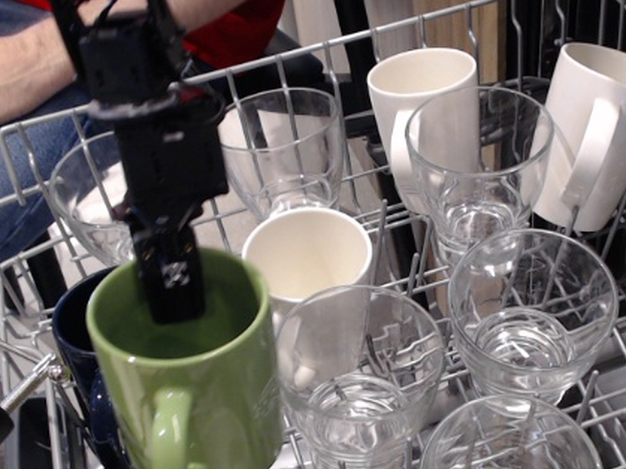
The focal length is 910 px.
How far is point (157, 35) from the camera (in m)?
0.41
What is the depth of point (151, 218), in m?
0.42
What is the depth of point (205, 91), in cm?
43.4
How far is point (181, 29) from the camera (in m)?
0.43
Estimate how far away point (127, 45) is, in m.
0.40
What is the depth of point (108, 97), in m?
0.41
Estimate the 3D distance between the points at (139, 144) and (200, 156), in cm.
2.8
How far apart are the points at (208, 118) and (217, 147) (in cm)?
1.4
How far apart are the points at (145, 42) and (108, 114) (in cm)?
3.6
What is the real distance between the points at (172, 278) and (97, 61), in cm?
10.0
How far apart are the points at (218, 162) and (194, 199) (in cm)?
2.1
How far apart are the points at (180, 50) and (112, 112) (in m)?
0.04
